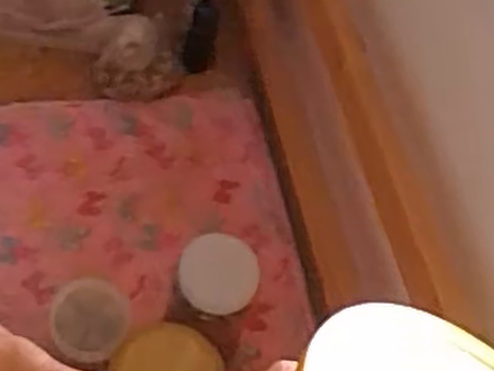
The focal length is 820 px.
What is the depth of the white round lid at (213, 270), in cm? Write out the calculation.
Edges: (218, 233), (218, 317)
Real size ≈ 7.5 cm
Apparent size = 317 - 233 = 84 px
Depth = focal length × real size / apparent size = 820 × 7.5 / 84 = 73.2 cm
